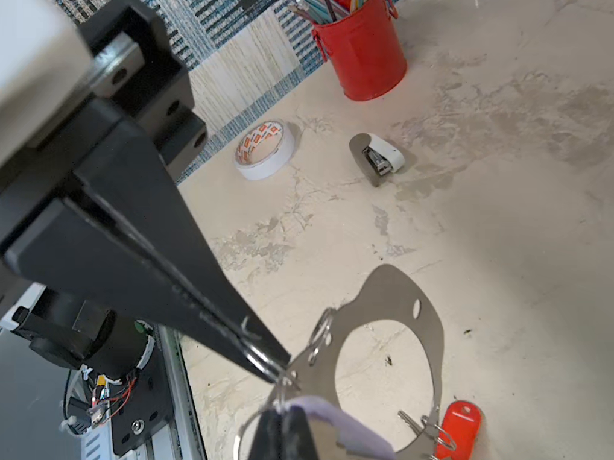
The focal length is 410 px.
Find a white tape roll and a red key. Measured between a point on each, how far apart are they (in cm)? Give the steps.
White tape roll: pixel (265, 151), depth ≈ 57.1 cm
Red key: pixel (462, 417), depth ≈ 27.5 cm
Gap in the image plane ≈ 24.9 cm
Depth gap = 57.1 − 27.5 = 29.6 cm
Total distance = √(gap in the image plane² + depth gap²) = √(24.9² + 29.6²) = 38.7 cm
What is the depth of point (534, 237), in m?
0.337
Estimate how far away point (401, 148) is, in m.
0.471
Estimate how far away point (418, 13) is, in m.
0.618
